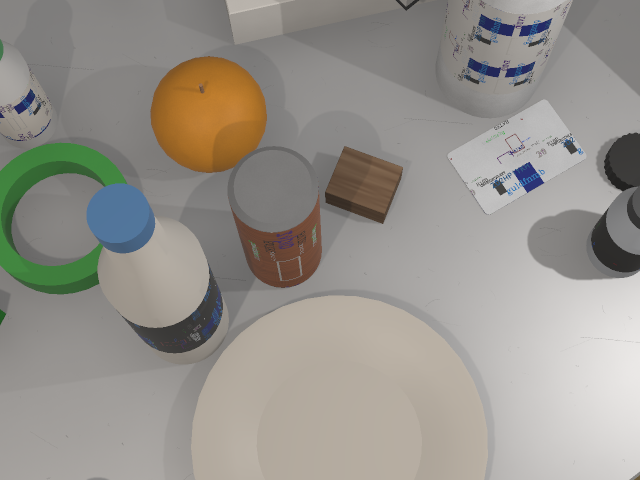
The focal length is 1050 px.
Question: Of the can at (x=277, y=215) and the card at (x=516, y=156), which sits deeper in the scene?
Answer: card

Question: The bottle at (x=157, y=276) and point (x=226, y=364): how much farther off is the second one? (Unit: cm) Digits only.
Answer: 14.1

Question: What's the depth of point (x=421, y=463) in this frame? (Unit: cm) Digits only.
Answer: 68.3

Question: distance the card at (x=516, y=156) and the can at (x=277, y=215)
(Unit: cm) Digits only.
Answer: 22.8

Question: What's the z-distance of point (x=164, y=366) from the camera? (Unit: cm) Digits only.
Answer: 70.9

